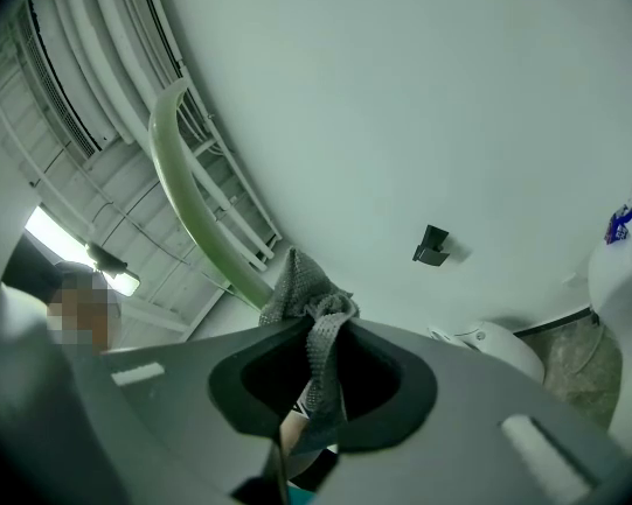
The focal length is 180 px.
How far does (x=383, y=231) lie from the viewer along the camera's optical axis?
3.000 feet

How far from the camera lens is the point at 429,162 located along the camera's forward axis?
0.466 m

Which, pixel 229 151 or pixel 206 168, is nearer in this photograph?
pixel 229 151

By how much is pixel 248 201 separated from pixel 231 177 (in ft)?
1.134

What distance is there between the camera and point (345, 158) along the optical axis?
26.90 inches

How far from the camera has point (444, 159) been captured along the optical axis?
0.421 m

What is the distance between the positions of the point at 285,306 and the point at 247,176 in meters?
1.662

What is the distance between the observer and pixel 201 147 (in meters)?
1.041

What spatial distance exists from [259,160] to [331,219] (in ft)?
2.171

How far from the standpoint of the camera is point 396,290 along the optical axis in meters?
1.429

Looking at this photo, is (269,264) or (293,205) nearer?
(293,205)

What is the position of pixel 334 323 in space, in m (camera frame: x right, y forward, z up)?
(0.010, 0.097, -0.040)

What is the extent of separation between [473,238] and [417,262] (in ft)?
1.294

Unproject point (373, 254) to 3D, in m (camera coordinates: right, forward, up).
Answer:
(0.395, 1.185, -0.021)

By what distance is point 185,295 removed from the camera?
180.4 cm

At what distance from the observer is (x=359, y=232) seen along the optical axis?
1.080 m

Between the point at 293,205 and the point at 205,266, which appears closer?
the point at 293,205

